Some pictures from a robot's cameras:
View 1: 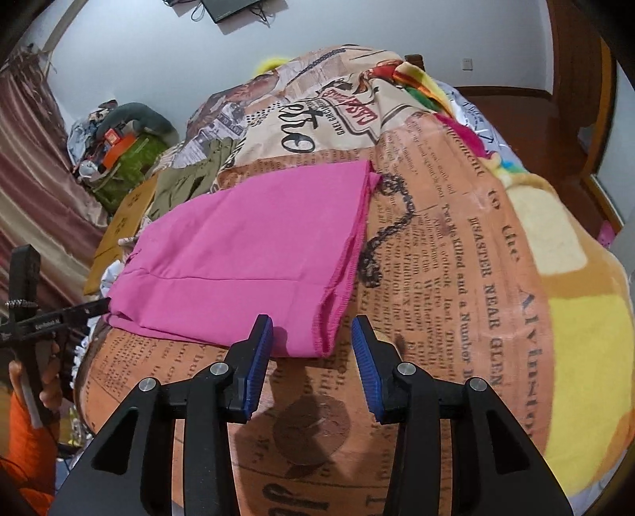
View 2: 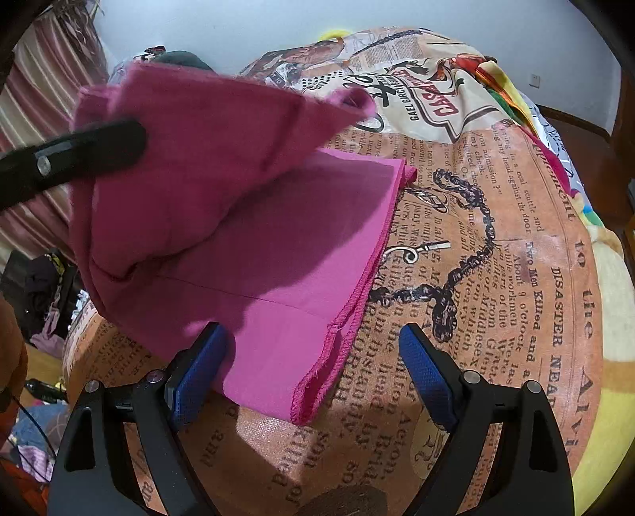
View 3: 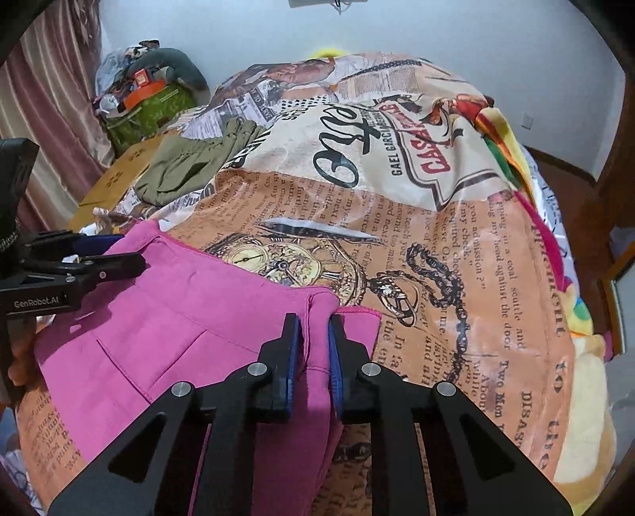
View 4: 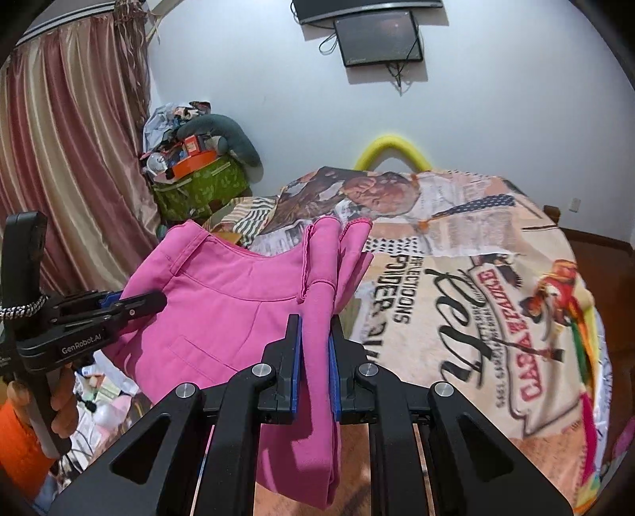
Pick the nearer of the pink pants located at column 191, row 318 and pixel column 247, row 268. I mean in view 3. The pink pants located at column 191, row 318
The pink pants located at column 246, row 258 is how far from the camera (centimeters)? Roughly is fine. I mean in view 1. Around 19 centimeters
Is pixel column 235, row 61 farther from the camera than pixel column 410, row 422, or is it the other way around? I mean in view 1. Pixel column 235, row 61
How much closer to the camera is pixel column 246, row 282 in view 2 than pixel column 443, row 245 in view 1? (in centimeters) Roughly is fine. 7 centimeters
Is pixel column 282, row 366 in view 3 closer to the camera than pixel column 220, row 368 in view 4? Yep
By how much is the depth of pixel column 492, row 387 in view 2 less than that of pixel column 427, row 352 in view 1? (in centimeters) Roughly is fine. 9 centimeters
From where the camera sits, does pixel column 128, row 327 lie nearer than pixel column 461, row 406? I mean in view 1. Nope
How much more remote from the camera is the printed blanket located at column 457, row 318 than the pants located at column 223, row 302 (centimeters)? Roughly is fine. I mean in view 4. Around 11 centimeters
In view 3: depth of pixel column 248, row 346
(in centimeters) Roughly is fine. Around 12 centimeters
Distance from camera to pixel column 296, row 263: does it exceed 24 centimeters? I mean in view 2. Nope
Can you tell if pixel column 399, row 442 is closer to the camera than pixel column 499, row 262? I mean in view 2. Yep
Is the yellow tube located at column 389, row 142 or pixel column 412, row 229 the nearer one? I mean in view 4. Pixel column 412, row 229
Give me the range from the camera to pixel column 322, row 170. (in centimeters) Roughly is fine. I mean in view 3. Around 26 centimeters
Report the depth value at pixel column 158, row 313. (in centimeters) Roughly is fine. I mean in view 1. Around 17 centimeters
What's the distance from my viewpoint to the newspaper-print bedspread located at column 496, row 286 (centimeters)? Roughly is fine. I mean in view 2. Around 14 centimeters
